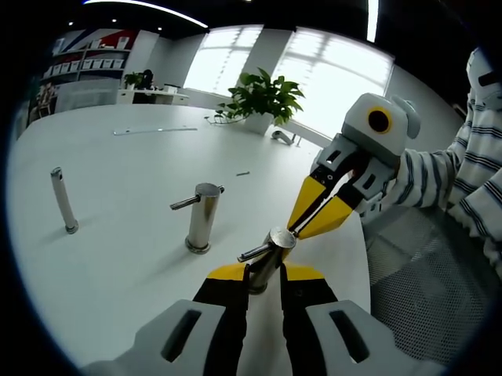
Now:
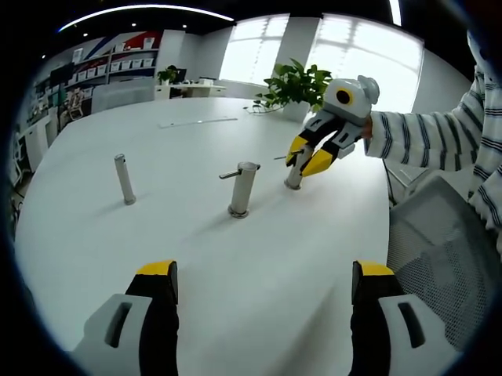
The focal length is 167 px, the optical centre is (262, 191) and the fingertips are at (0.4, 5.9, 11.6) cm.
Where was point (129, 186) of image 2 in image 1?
[69, 209]
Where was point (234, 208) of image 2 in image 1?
[193, 242]
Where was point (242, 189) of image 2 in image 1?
[202, 218]
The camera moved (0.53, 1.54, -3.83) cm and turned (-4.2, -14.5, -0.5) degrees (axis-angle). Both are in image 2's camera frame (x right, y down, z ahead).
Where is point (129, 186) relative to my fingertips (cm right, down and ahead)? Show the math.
Match in image 1: (69, 209)
Lens distortion: too large to triangulate
Depth by eye ≈ 15.2 cm
Right of the camera ≈ -15.8 cm
Down from the camera ≈ -0.6 cm
From the fingertips = (right, down, depth) - fingertips = (-15.8, -0.6, 15.2) - (0.4, 5.9, 11.6) = (-16.2, -6.5, 3.6) cm
Between the fingers? no
